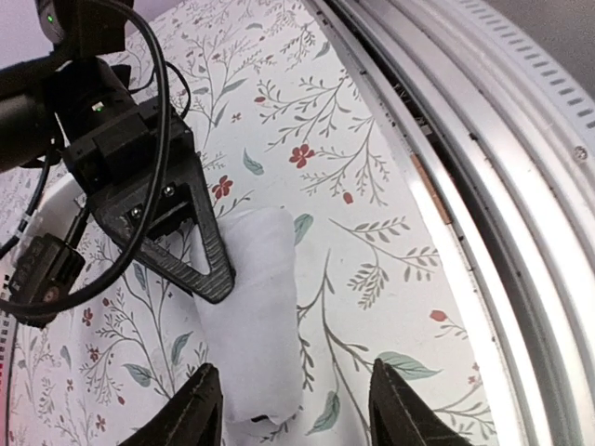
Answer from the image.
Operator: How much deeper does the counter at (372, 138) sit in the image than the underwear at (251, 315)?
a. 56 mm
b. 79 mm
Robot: a. 56 mm
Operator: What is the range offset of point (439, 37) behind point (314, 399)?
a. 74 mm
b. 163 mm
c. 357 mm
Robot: a. 74 mm
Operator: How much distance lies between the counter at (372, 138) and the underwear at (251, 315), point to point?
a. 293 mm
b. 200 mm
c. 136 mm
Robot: c. 136 mm
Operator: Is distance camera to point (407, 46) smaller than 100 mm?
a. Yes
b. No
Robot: b. No
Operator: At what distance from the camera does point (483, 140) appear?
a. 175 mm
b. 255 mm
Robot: a. 175 mm
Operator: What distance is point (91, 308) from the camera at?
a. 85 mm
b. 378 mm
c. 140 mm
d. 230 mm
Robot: d. 230 mm
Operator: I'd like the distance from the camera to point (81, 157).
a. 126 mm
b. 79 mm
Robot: a. 126 mm
